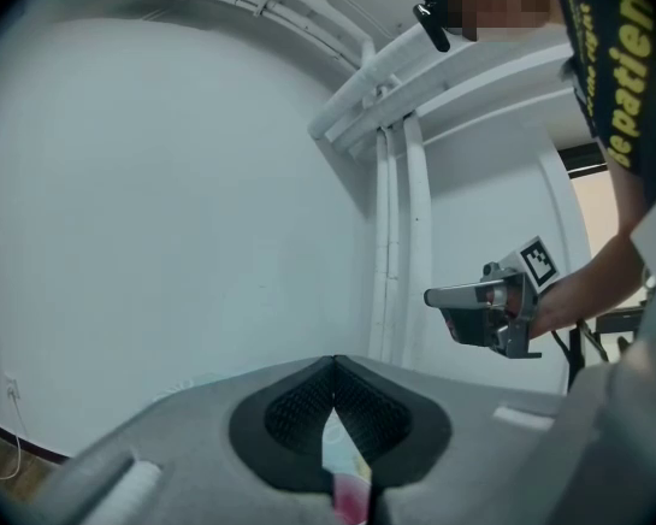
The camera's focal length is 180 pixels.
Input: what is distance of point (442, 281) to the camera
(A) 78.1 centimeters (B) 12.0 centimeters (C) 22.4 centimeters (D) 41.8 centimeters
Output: (A)
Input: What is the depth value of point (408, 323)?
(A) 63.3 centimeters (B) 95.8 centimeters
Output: (A)
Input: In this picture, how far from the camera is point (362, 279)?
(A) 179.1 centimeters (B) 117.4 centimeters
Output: (B)
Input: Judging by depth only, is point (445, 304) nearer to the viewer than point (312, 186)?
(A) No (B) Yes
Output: (B)
